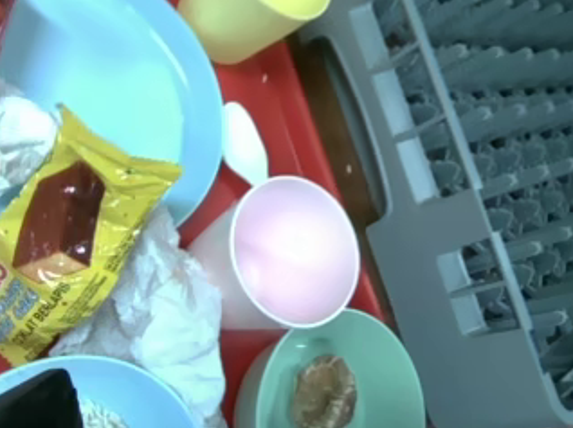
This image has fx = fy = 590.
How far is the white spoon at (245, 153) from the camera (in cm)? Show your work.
Actual size ~ 4.7 cm
Edge pixels: (245, 110), (245, 180)
Size in pixels = 180 - 110 = 70 px
Depth = focal length * actual size / size in pixels = 590 * 4.7 / 70 = 39.6 cm
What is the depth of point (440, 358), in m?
0.413
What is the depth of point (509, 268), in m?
0.373
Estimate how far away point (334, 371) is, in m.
0.344
